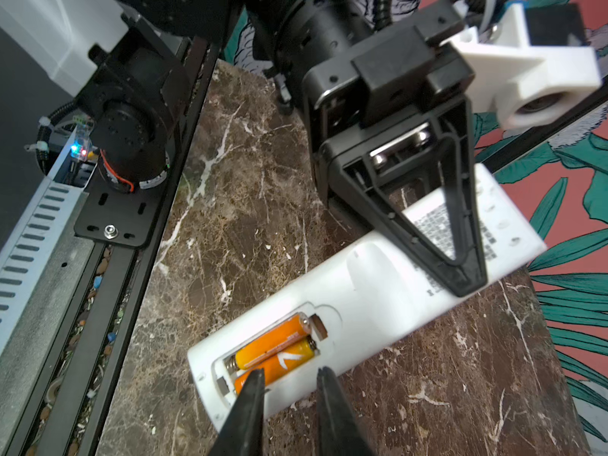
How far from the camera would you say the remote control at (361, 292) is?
0.126 m
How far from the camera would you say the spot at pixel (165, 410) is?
0.232 m
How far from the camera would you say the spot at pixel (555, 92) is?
0.135 m
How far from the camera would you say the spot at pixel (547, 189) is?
0.614 m
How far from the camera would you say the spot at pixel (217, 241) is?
0.322 m
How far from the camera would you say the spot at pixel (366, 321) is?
0.124 m
